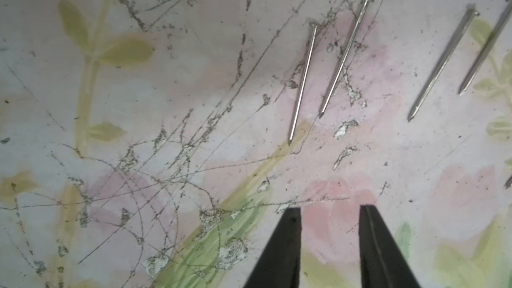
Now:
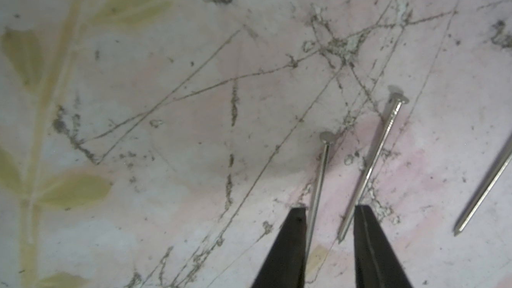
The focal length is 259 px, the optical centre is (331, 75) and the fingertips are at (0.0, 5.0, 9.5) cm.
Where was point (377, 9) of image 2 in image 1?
out of view
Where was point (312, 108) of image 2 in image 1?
[305, 2]
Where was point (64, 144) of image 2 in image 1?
[124, 12]
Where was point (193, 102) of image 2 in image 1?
out of view
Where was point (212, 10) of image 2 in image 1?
out of view
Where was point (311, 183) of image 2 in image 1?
[301, 65]
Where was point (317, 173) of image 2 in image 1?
[306, 56]
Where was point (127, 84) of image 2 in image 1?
out of view
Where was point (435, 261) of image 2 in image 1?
[393, 145]
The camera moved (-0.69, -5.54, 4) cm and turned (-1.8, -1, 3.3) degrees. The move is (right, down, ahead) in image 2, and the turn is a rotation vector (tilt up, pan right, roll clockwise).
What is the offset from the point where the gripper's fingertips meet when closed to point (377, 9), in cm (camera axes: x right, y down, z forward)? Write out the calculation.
Match in image 1: out of view, so can't triangulate
Depth by eye ≈ 9.8 cm
Right of the camera = (x - centre x) × depth / focal length = (377 - 331) × 9.8 / 259 = 1.7 cm
Down from the camera = (y - centre y) × depth / focal length = (9 - 75) × 9.8 / 259 = -2.5 cm
From the fingertips = (right, down, depth) - fingertips = (1.7, -2.5, 9.8) - (0.0, 5.0, 9.5) = (1.7, -7.5, 0.3) cm
Would closing now pinch that exact spot? no
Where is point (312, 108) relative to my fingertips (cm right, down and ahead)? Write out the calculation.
Match in image 1: (305, 2)
Lens distortion: small, but non-square pixels can throw off triangulation
Depth by eye ≈ 10.7 cm
Right of the camera = (x - centre x) × depth / focal length = (312 - 331) × 10.7 / 259 = -0.8 cm
Down from the camera = (y - centre y) × depth / focal length = (108 - 75) × 10.7 / 259 = 1.4 cm
From the fingertips = (right, down, depth) - fingertips = (-0.8, 1.4, 10.7) - (0.0, 5.0, 9.5) = (-0.8, -3.6, 1.2) cm
Would closing now pinch that exact spot? no
